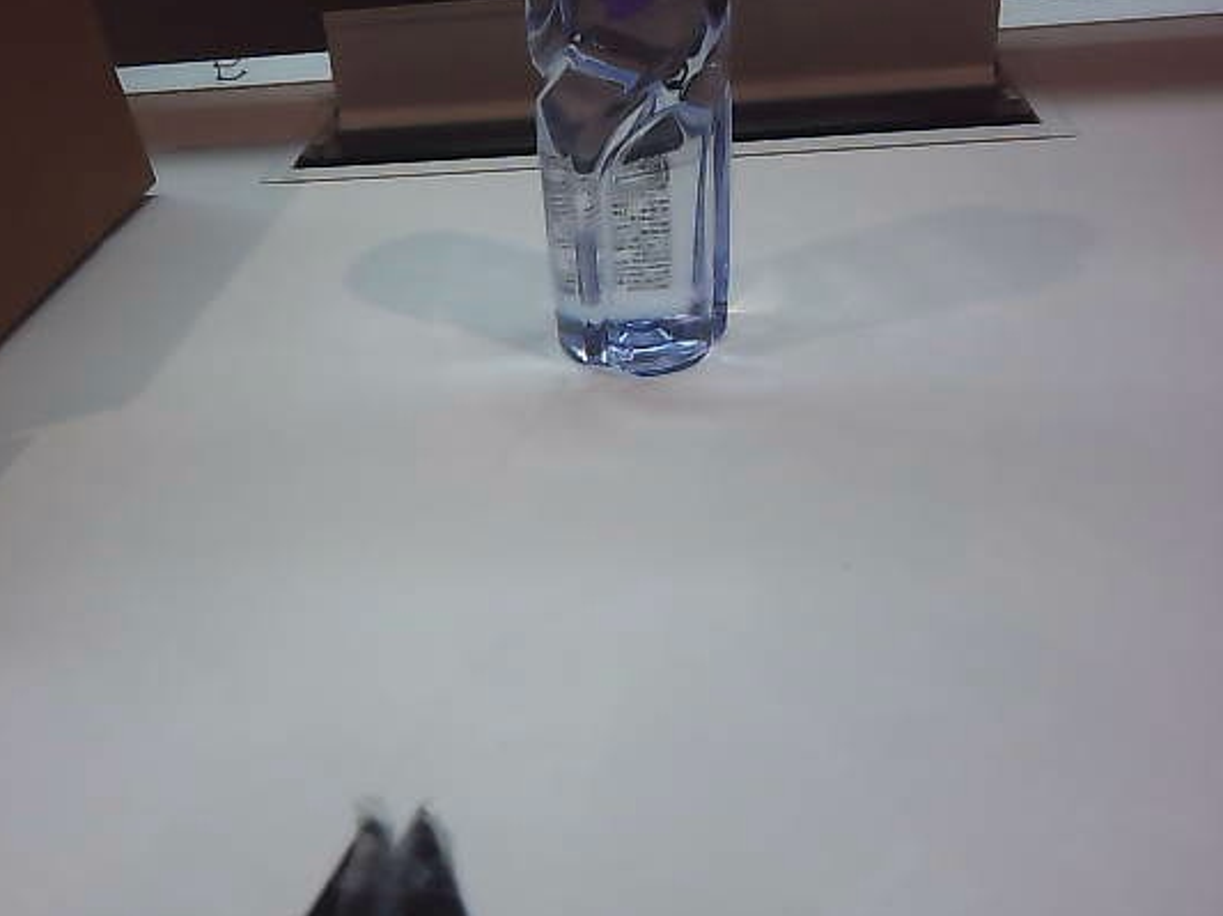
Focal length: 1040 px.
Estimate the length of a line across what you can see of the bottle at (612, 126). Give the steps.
Real size ~ 6.0 cm
Endpoints: (538, 126), (730, 126)
Apparent size = 730 - 538 = 192 px
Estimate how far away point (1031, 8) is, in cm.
59.0
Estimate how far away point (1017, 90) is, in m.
0.525
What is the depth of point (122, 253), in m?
0.503
